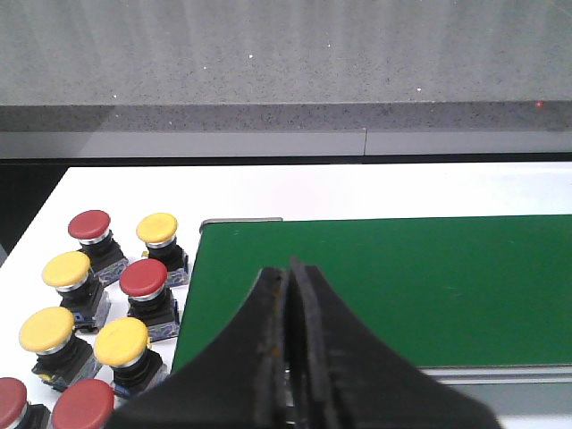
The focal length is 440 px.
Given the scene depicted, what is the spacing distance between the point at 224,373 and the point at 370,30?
731mm

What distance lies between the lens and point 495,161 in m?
0.593

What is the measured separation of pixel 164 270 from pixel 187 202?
190 millimetres

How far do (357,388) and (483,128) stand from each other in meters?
0.555

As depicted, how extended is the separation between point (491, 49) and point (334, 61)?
0.228 metres

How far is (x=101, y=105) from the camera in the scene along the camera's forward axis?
0.556 metres

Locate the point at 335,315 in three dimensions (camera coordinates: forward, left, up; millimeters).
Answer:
(90, -10, -25)

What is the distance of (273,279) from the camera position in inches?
4.30

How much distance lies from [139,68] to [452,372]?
55.5cm

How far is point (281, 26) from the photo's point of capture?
75.2 centimetres

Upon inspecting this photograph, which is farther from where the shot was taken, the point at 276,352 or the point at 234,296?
the point at 234,296

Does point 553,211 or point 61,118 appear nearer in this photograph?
point 553,211

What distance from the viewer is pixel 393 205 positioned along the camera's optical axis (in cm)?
53.2

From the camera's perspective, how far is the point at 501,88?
0.547 meters

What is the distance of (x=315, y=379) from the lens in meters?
0.073

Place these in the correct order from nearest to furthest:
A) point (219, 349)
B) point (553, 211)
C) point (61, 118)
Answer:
point (219, 349)
point (553, 211)
point (61, 118)

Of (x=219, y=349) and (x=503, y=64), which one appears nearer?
(x=219, y=349)

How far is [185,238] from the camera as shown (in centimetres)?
50.4

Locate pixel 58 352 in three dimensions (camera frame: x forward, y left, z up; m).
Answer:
(0.331, 0.171, -0.118)

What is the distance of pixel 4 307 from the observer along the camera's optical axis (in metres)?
0.437

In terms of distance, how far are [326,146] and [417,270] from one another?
0.869ft

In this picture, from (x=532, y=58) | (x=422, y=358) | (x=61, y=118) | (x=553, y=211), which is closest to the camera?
(x=422, y=358)

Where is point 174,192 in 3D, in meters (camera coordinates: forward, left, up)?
(0.568, 0.145, 0.003)
